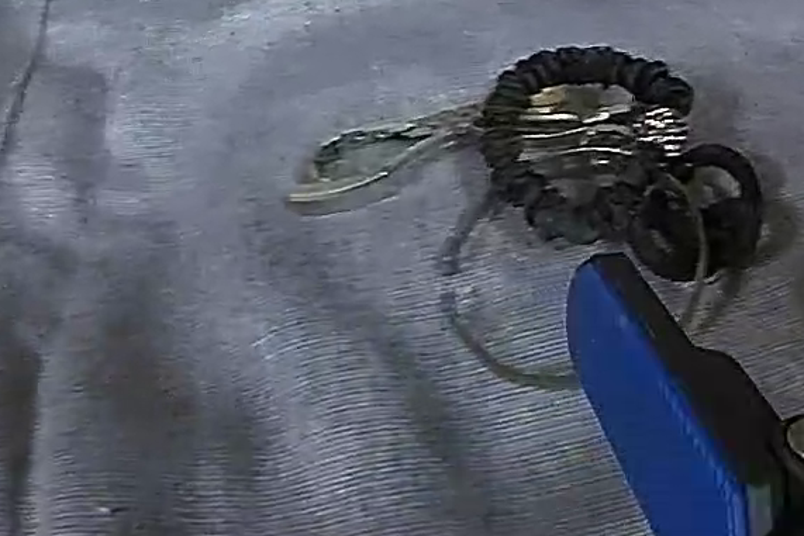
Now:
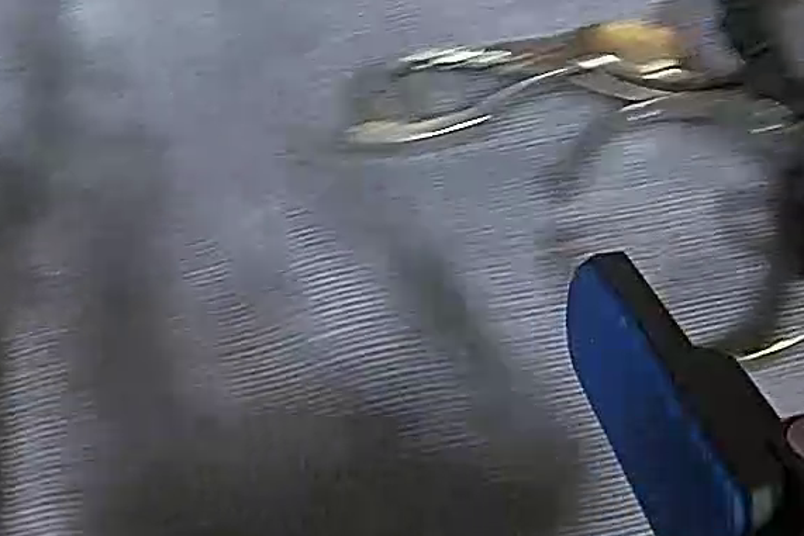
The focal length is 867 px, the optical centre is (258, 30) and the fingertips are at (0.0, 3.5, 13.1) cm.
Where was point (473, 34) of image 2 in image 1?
[403, 111]
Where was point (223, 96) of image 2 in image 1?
[217, 184]
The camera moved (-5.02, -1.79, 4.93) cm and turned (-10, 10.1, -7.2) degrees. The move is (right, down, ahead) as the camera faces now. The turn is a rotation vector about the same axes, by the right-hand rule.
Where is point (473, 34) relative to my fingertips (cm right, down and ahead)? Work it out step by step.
In image 1: (403, 111)
Lens distortion: small
Corrected for the turn = (403, 111) rotated by (10, -10.1, 7.2) degrees = (247, -33)
Shift in x = 247 − 473 = -226 px
Pixels from centre = 247 − 258 = -11 px
Depth = (focal length × move right − pixels from centre × move ahead) ÷ shift = (867 × (-5.02) − (-11) × 4.93) ÷ (-226) = (-4352.34 − (-54.23)) ÷ (-226) = -4298.11 ÷ (-226) = 19.0 cm
Right of the camera = (x − centre x) × depth ÷ focal length = (473 − 258) × 19.0 ÷ 867 = 4.7 cm
Down from the camera = (y − centre y) × depth ÷ focal length = (34 − 30) × 19.0 ÷ 867 = 0.1 cm
From the fingertips = (right, down, depth) − fingertips = (4.7, 0.1, 19.0) − (0.0, 3.5, 13.1) = (4.7, -3.4, 5.9) cm
Between the fingers? no
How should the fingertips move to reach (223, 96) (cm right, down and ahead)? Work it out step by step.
In image 1: (217, 184)
Lens distortion: small
Corrected for the turn = (217, 184) rotated by (10, -10.1, 7.2) degrees = (53, 17)
Shift in x = 53 − 223 = -170 px
Pixels from centre = 53 − 258 = -205 px
Depth = (focal length × move right − pixels from centre × move ahead) ÷ shift = (867 × (-5.02) − (-205) × 4.93) ÷ (-170) = (-4352.34 − (-1010.65)) ÷ (-170) = -3341.69 ÷ (-170) = 19.7 cm
Right of the camera = (x − centre x) × depth ÷ focal length = (223 − 258) × 19.7 ÷ 867 = -0.8 cm
Down from the camera = (y − centre y) × depth ÷ focal length = (96 − 30) × 19.7 ÷ 867 = 1.5 cm
From the fingertips = (right, down, depth) − fingertips = (-0.8, 1.5, 19.7) − (0.0, 3.5, 13.1) = (-0.8, -2.0, 6.6) cm
Between the fingers? no
